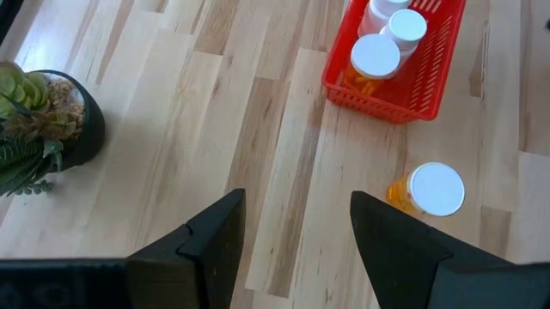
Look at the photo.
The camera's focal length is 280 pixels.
> How far does the hand have to reach forward to get level with the round white cap at (434, 184)?
A) 2.4 in
B) 4.5 in
B) 4.5 in
> The basket at (409, 87) within 20 in of the fingers' ends?
A) No
B) Yes
B) Yes
> In this wrist-cam shot, is the round white cap at (434, 184) right of the fingers?
A) No
B) Yes
B) Yes
